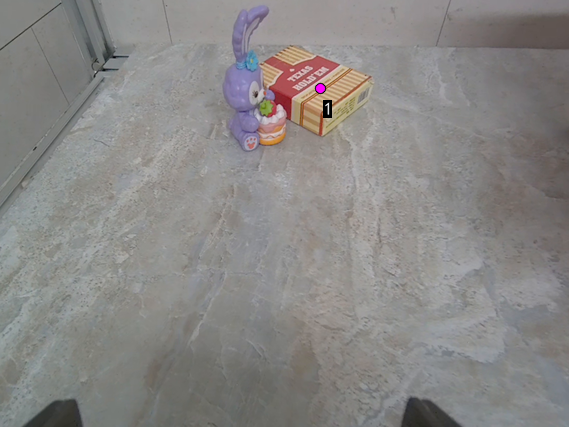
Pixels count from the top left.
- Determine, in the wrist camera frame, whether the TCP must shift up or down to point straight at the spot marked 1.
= up
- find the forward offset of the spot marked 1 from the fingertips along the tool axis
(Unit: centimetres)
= 23.0
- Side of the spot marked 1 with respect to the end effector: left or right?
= right
